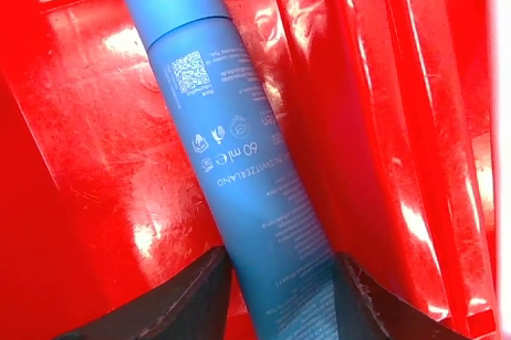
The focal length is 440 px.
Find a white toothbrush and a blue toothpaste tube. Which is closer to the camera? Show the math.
White toothbrush: at (503, 137), depth ≈ 14.9 cm
Blue toothpaste tube: at (248, 183), depth ≈ 12.6 cm
Comparison: 12.6 < 14.9
Closer: blue toothpaste tube
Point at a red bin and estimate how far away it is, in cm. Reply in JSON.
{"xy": [76, 160], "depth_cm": 15.6}
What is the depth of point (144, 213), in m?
0.165
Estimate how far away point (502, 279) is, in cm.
14.9
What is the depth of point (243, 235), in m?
0.128
